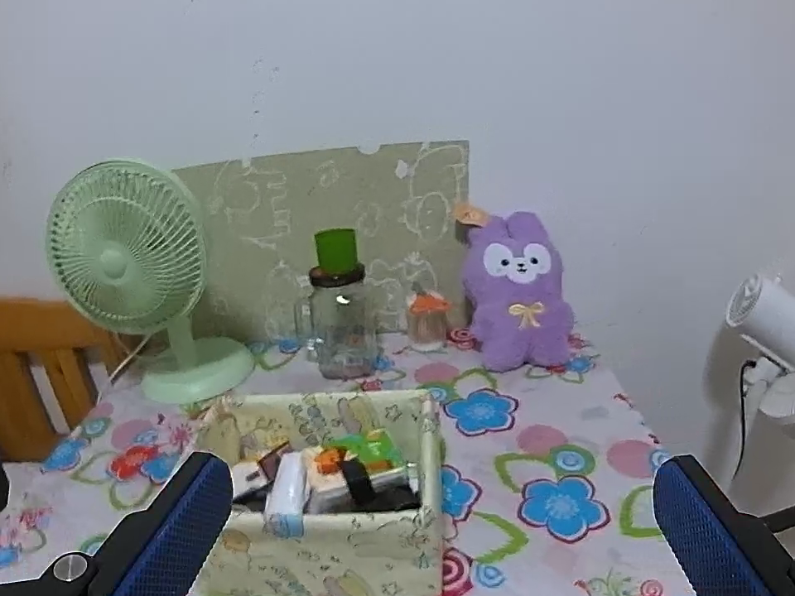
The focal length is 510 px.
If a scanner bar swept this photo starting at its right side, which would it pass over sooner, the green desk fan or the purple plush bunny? The purple plush bunny.
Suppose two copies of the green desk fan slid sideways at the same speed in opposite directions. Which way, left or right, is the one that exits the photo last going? Right.
